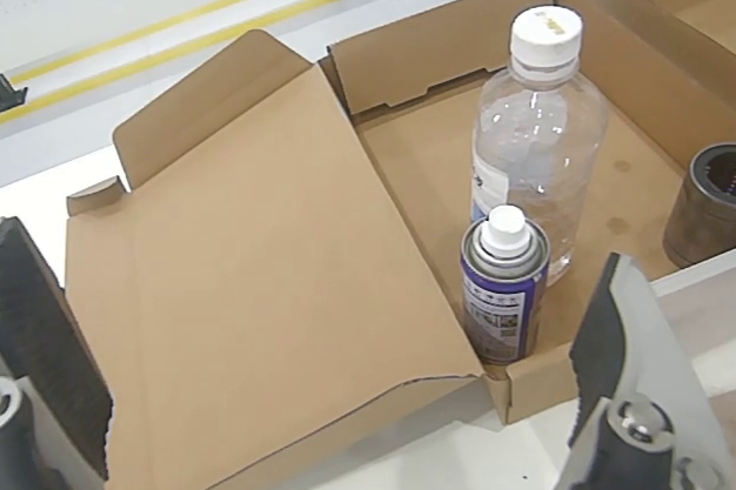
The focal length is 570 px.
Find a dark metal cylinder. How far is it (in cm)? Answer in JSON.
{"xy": [735, 187], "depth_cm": 32.8}
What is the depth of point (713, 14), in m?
0.499
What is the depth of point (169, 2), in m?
2.339
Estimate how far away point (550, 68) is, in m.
0.254
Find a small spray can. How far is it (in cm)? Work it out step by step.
Location: (504, 252)
Opposite edges: (463, 284), (544, 284)
Size in pixels = 544 - 463 = 81 px
Real size ≈ 4.0 cm
Depth = focal length × real size / size in pixels = 570 × 4.0 / 81 = 28.1 cm
